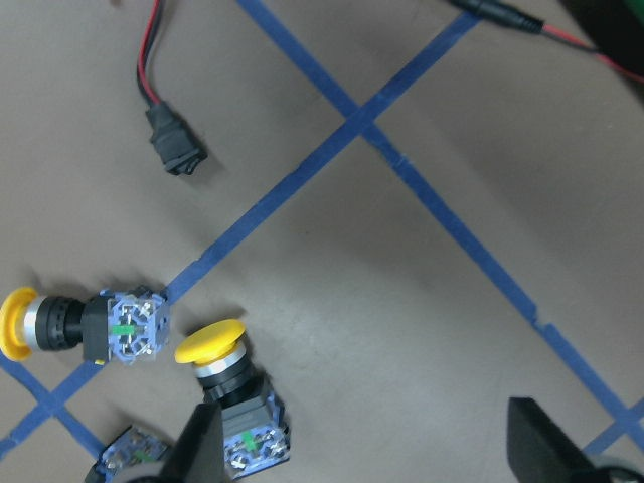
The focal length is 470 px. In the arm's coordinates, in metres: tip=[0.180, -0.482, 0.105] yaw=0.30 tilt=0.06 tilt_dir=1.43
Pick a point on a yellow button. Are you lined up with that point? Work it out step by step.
Yellow button: at (211, 342)
Where the gripper would land: (343, 331)
Error right in the picture ≈ -0.069 m
Error up in the picture ≈ 0.005 m (measured in the arm's xy plane; from this camera angle, the point appears below the landing spot)
Picture right, in the arm's axes = (cos(yaw), sin(yaw)) = (cos(0.30), sin(0.30)) = (0.955, 0.296)
Picture up, in the arm's axes = (-sin(yaw), cos(yaw)) = (-0.296, 0.955)
Move = error right × picture right + error up × picture up = -0.069 × (0.955, 0.296) + 0.005 × (-0.296, 0.955) = (-0.067, -0.016) m
New position = tip + move = (0.180, -0.482) + (-0.067, -0.016) = (0.113, -0.498) m
Distance to move = √((-0.067)² + (-0.016)²) = 0.069 m
Lined up (within 0.02 m)? 0.069 ≥ 0.02, so no
